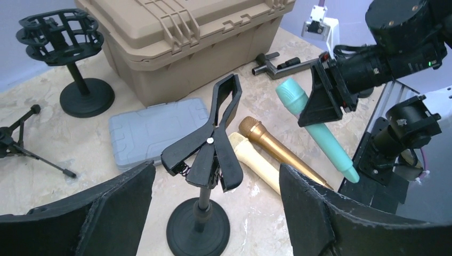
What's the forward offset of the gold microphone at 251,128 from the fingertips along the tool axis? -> 9.7in.
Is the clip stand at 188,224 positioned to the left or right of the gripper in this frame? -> Left.
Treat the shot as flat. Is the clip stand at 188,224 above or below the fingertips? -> Below.
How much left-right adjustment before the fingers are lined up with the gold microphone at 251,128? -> 2.2in right.
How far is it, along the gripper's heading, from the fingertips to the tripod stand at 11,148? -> 6.2in.
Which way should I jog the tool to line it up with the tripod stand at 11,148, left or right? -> Left.
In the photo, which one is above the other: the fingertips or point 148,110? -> Point 148,110.
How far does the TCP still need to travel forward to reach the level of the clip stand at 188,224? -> 2.3in.
